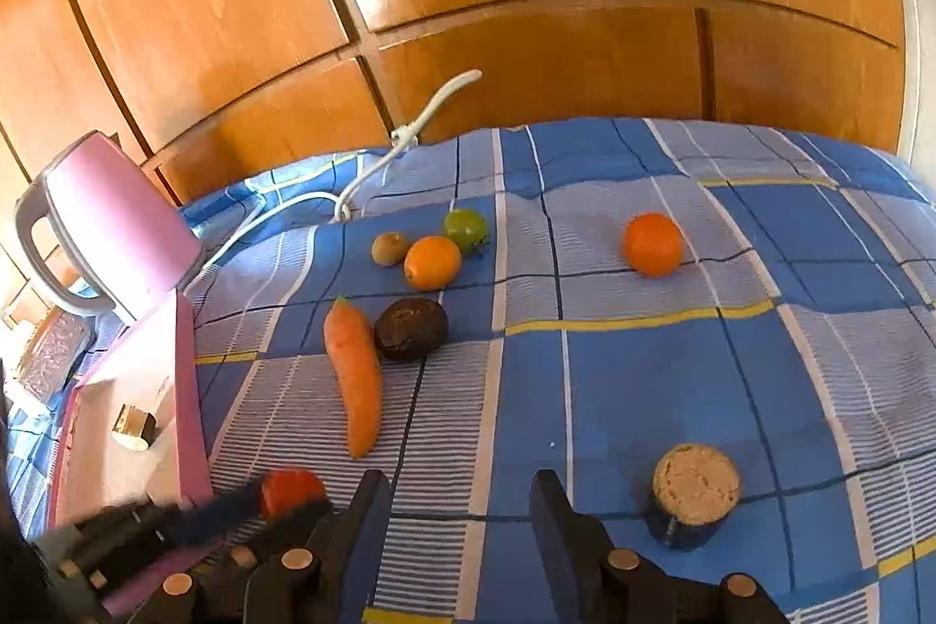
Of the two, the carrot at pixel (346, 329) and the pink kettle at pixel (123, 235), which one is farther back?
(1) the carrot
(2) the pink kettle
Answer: 2
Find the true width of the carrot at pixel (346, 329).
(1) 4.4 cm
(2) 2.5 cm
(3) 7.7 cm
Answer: 2
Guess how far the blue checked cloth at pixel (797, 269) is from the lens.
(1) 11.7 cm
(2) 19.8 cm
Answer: 2
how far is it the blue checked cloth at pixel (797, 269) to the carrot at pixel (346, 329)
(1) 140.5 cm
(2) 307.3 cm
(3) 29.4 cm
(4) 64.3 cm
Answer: 3
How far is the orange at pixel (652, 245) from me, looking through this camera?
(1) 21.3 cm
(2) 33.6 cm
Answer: 1
